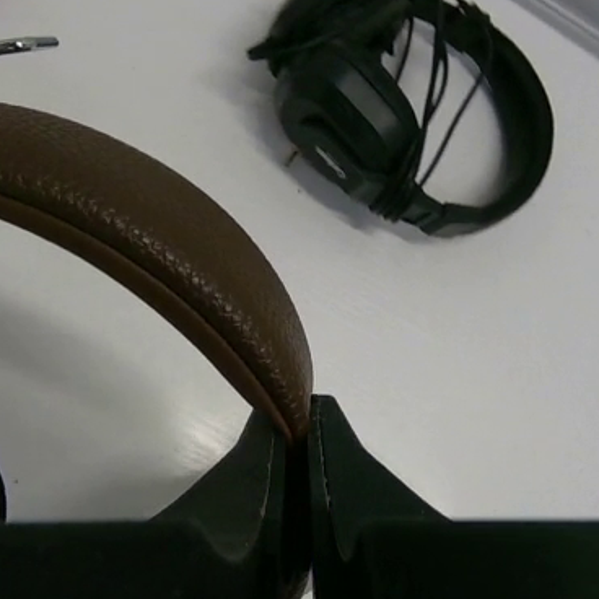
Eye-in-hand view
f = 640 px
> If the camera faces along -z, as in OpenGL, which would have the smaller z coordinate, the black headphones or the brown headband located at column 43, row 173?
the black headphones
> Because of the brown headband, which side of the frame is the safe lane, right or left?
right
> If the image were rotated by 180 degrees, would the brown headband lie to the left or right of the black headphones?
right
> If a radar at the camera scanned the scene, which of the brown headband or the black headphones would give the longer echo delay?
the black headphones
